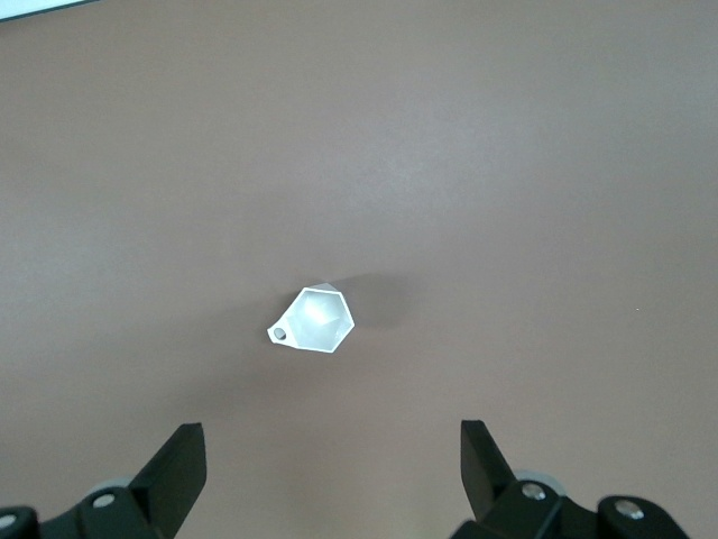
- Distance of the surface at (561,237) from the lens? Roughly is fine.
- 0.62 meters.
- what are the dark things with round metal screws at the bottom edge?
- the gripper's fingers
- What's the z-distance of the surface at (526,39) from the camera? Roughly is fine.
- 0.59 meters.
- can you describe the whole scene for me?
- a small white angular piece with a hole near one corner sits on a plain greyish-beige surface, casting soft shadows. two black gripper fingers reach in from the bottom, and a bit of something pale with a dark edge shows in the top left corner.
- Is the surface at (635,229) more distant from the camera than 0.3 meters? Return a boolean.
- True
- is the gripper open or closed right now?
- it's open, with a wide gap between its two sides.
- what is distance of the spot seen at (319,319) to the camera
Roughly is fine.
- 0.61 meters.
